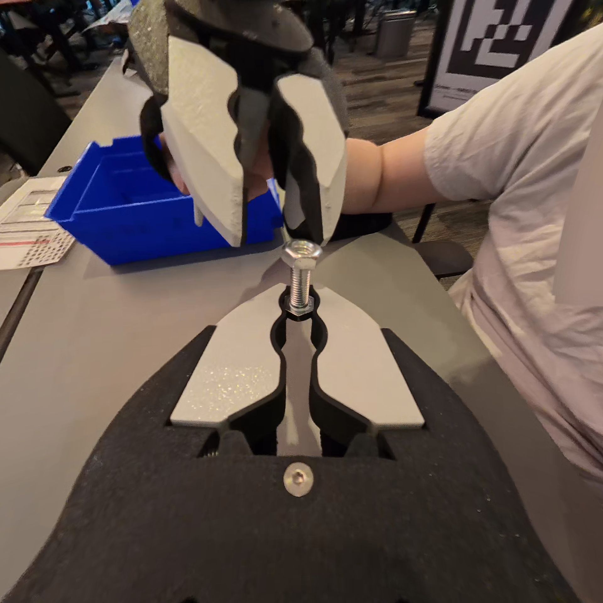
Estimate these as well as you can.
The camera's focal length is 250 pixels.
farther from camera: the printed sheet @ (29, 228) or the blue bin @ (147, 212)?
The printed sheet
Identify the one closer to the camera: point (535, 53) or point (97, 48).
Point (535, 53)
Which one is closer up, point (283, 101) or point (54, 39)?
Point (283, 101)
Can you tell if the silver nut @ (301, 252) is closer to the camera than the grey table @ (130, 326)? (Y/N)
Y
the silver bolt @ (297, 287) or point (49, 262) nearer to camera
The silver bolt @ (297, 287)
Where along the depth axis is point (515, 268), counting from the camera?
11.1 inches
